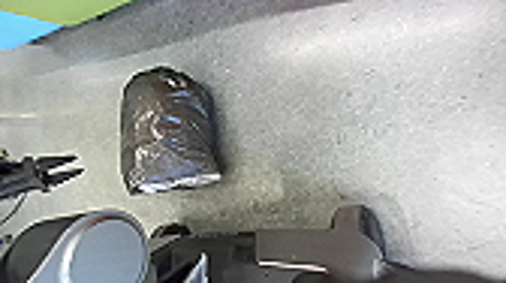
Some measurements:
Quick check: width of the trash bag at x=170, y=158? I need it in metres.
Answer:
0.222 metres
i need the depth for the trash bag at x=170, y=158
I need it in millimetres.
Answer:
645 millimetres
